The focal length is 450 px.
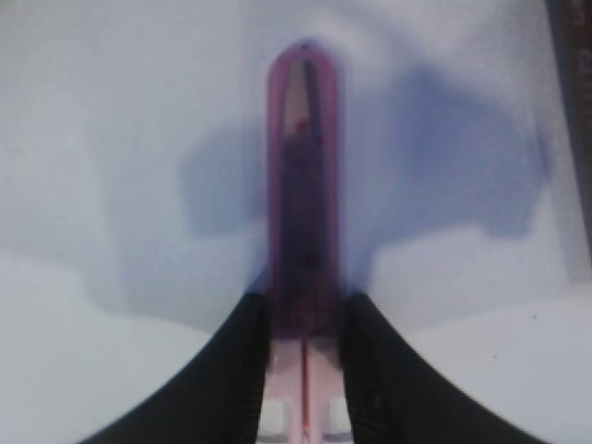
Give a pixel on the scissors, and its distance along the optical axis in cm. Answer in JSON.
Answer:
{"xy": [302, 230], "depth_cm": 10.6}

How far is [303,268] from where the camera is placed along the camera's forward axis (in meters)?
0.111

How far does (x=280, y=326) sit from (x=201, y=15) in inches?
2.96

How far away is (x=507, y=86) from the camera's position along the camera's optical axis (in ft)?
0.305

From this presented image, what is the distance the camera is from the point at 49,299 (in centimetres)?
11.6

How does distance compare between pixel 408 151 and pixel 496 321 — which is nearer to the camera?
pixel 408 151

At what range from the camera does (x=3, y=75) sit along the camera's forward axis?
90mm

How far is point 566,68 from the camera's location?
9.1 cm

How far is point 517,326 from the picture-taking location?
123 mm

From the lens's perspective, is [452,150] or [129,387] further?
[129,387]

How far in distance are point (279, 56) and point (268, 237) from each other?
0.135ft

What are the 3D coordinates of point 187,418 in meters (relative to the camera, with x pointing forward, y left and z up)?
(0.067, 0.016, -0.031)

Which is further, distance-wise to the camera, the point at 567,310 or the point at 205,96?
the point at 567,310

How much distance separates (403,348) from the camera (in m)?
0.090

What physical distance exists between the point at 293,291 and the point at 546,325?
0.069 metres

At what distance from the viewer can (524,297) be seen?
0.119 meters

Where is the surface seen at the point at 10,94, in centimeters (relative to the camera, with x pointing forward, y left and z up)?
(9.2, 5.7, 2.3)

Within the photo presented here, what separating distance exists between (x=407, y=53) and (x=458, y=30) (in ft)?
0.033
